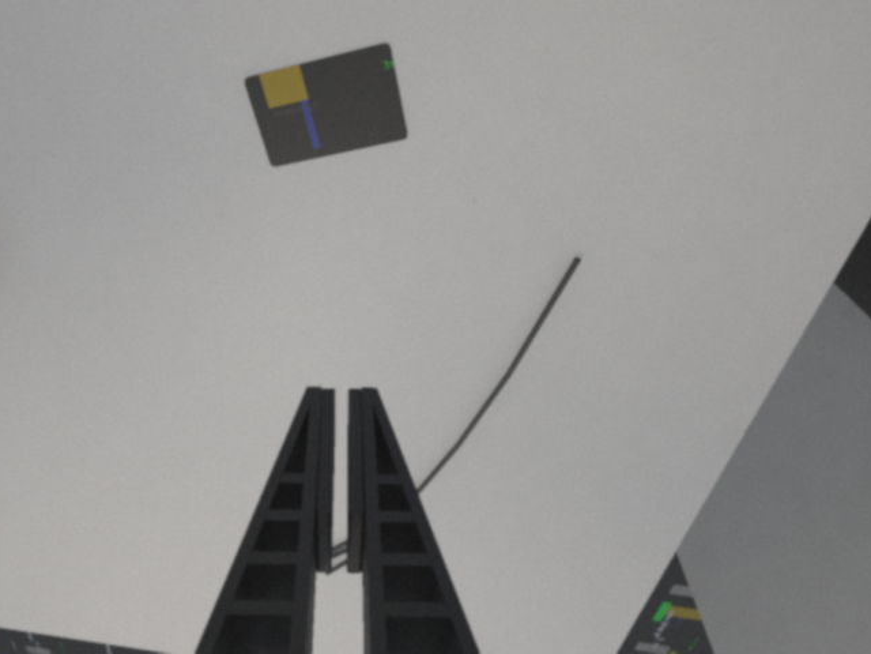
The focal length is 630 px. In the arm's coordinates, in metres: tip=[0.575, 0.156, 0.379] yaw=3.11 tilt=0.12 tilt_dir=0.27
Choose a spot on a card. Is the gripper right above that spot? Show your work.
Card: at (328, 105)
Where the gripper would land: (402, 70)
Offset right in the image ≈ -0.041 m
Offset up in the image ≈ -0.020 m
Image right, in the arm's axes = (cos(yaw), sin(yaw)) = (cos(3.11), sin(3.11)) = (-1.000, 0.032)
Image up, in the arm's axes = (-sin(yaw), cos(yaw)) = (-0.032, -1.000)
Move = offset right · image right + offset up · image up = -0.041 · (-1.000, 0.032) + (-0.020) · (-0.032, -1.000) = (0.042, 0.019) m
New position = tip + move = (0.575, 0.156) + (0.042, 0.019) = (0.617, 0.175) m
Length of the move = √(0.042² + 0.019²) = 0.046 m
Lined up (within 0.02 m)? 0.046 ≥ 0.02, so no
